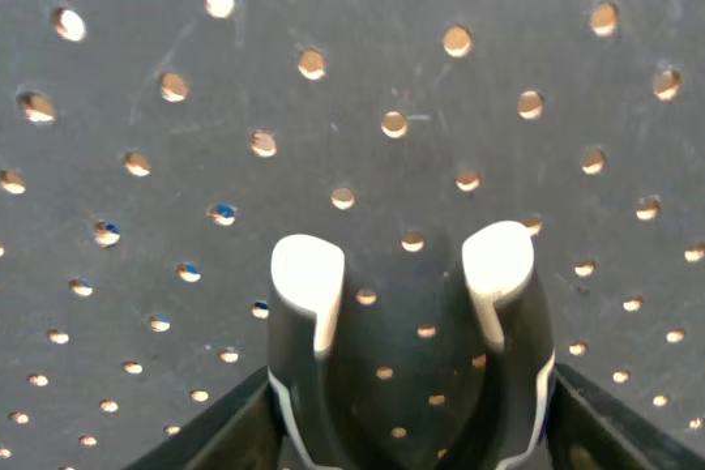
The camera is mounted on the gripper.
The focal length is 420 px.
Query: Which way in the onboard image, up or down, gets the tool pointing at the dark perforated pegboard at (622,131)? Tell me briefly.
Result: Up, in the camera frame.
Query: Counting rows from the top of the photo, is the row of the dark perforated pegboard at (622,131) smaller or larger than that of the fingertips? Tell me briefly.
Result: The row number is smaller for the dark perforated pegboard at (622,131).
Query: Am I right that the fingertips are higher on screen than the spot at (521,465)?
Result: Yes.
